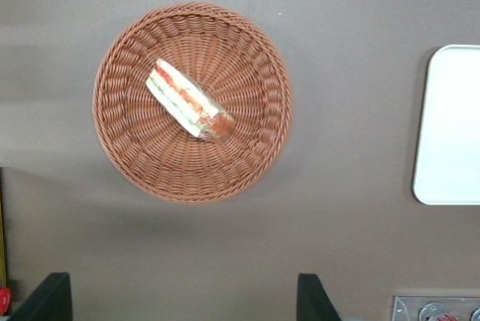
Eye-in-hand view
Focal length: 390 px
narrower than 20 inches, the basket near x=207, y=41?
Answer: yes
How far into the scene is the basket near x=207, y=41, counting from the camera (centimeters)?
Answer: roughly 58.7 centimeters
